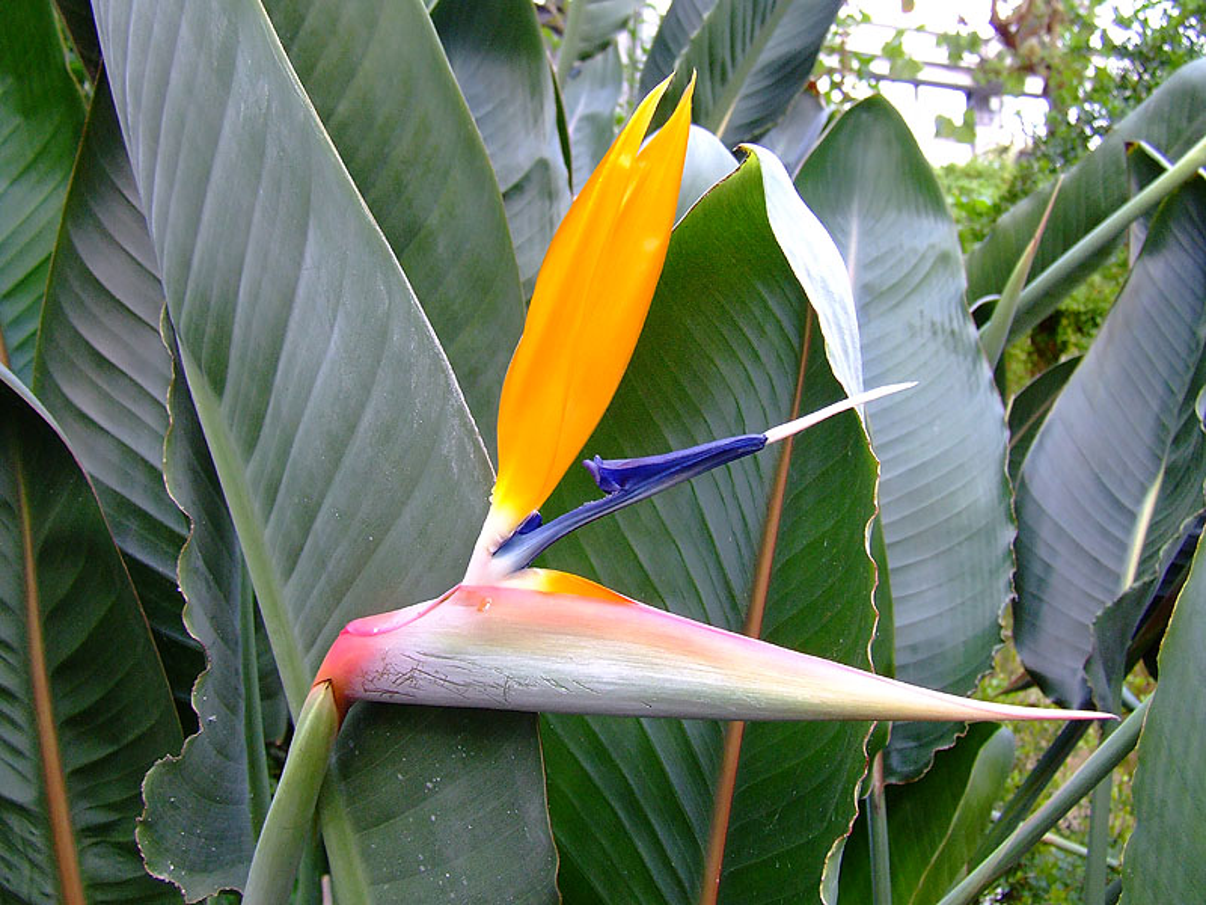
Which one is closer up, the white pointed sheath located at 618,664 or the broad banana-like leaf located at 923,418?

the white pointed sheath

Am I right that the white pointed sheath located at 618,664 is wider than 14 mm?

yes

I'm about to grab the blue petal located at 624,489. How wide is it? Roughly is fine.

11 mm

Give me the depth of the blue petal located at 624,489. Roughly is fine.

346 mm

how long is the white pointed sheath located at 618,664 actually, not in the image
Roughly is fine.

161 mm

